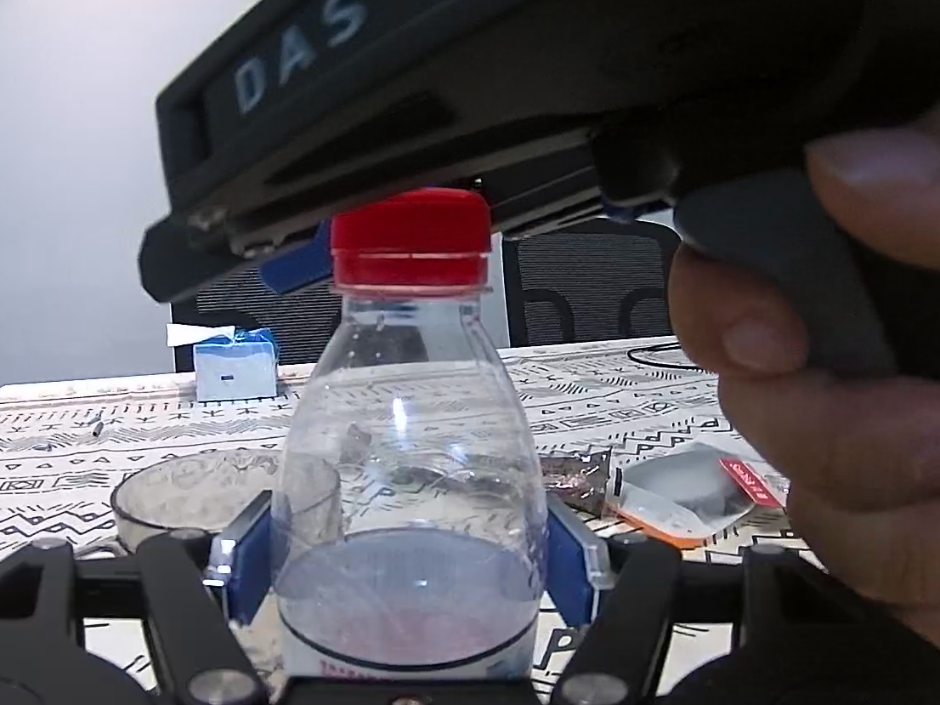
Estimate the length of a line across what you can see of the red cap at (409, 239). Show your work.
True size ~ 3.2 cm
Opposite edges: (331, 239), (489, 239)
Size in pixels = 489 - 331 = 158 px
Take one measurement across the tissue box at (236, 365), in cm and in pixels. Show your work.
True size ~ 10.9 cm
Opposite edges: (194, 369), (276, 362)
Size in pixels = sqrt((276 - 194)**2 + (369 - 362)**2) = 82 px
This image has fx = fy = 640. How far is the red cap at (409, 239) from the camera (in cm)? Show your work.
Depth = focal length * true size / size in pixels = 640 * 3.2 / 158 = 13.0 cm
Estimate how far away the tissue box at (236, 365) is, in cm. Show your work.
Depth = focal length * true size / size in pixels = 640 * 10.9 / 82 = 85.1 cm
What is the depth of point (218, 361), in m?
0.803
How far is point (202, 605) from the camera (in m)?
0.083
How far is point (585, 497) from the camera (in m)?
0.411
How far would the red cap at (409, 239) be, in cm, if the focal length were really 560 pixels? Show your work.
Depth = focal length * true size / size in pixels = 560 * 3.2 / 158 = 11.3 cm
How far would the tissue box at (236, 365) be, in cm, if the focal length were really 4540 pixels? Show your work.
Depth = focal length * true size / size in pixels = 4540 * 10.9 / 82 = 603.5 cm
